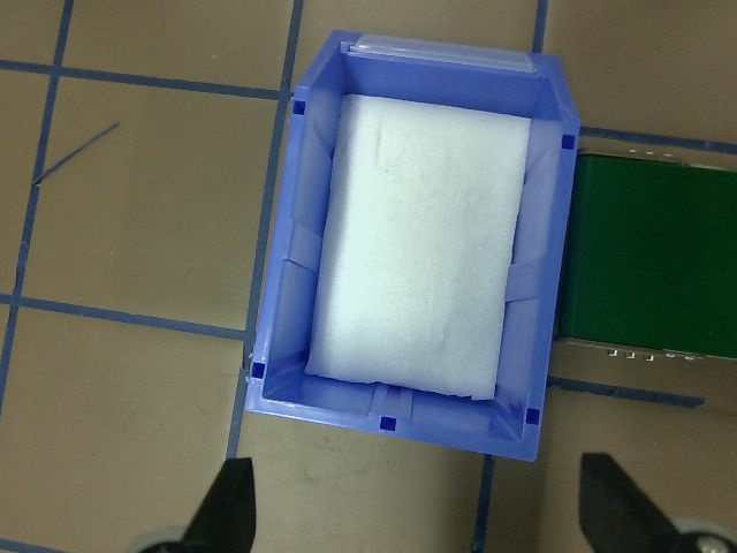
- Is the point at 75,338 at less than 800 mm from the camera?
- Yes
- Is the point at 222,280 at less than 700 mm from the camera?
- Yes
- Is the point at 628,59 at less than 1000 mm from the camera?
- Yes
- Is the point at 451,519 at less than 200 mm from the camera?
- No
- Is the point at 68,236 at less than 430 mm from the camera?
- No
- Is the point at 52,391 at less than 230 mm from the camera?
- No
